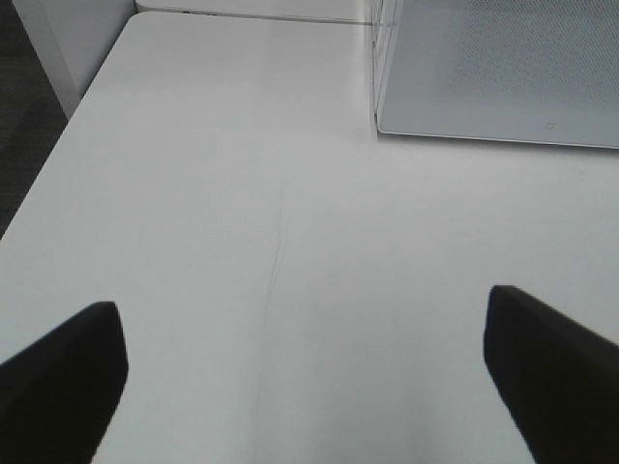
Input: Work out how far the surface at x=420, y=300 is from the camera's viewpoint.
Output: around 41.0 cm
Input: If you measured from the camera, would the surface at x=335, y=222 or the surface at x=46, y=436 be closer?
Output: the surface at x=46, y=436
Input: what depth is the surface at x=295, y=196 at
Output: around 48.3 cm
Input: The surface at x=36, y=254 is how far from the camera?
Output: around 43.1 cm
